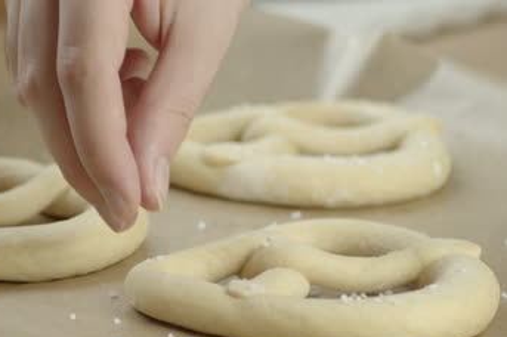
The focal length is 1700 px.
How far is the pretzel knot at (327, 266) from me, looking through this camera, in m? 0.562 meters
